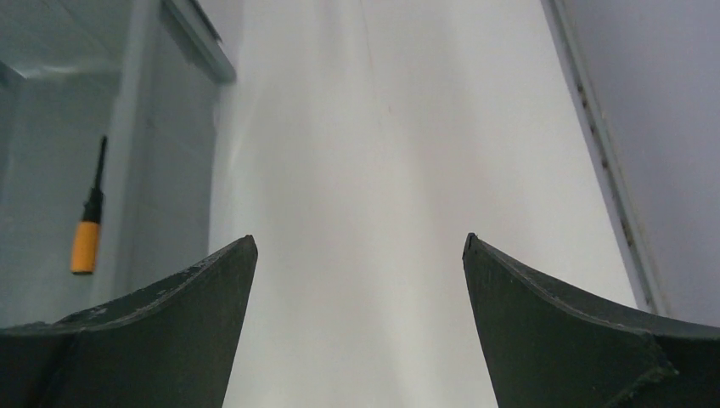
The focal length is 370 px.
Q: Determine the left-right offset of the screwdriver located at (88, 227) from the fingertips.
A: Left by 11.4 inches
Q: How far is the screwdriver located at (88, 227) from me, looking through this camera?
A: 15.1 inches
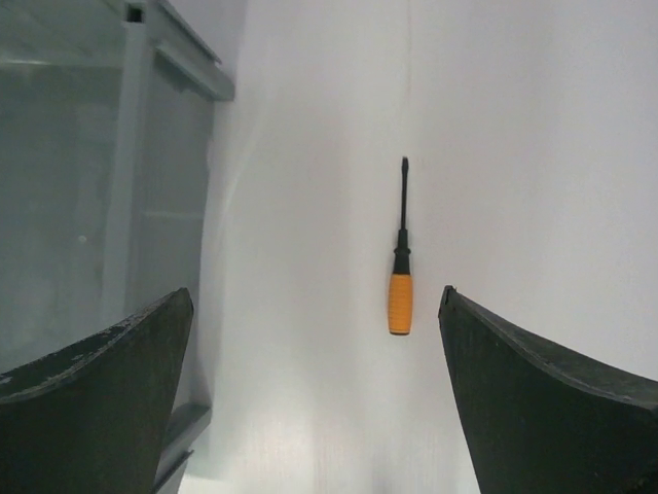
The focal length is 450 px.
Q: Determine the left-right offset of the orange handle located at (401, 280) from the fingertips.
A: Right by 3.0 inches
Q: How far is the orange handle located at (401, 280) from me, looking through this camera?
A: 15.7 inches
